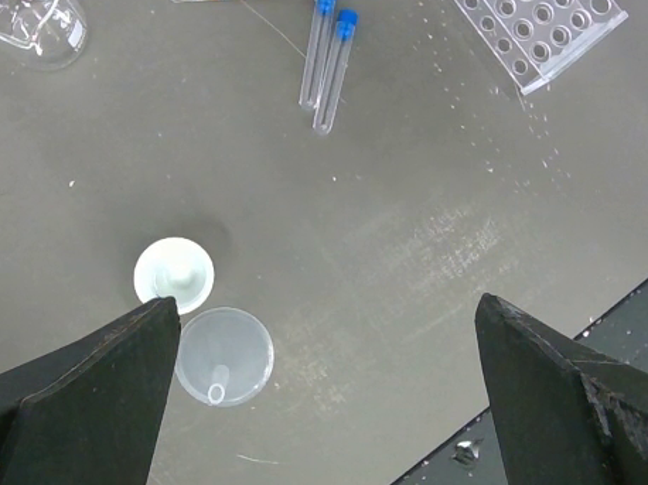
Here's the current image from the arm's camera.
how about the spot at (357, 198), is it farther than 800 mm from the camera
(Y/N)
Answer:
N
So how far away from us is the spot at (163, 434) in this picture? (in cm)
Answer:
approx. 35.5 cm
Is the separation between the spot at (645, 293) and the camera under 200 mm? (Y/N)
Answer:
N
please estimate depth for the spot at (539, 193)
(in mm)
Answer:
approx. 396 mm
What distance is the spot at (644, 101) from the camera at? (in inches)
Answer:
approx. 16.1 in
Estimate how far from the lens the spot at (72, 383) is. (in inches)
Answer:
approx. 3.5 in
